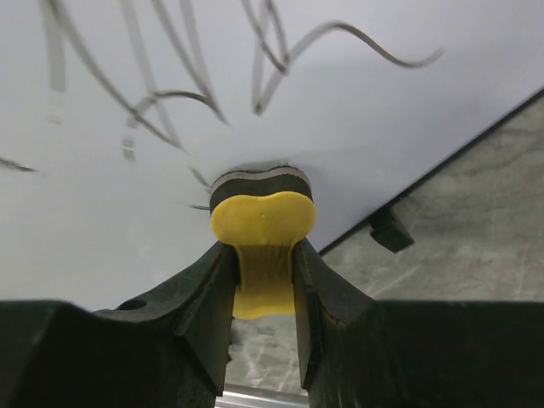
> How far does the camera sit from the yellow bone-shaped eraser?
0.118 metres.
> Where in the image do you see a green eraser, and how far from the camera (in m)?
I can't tell, because I don't see any green eraser.
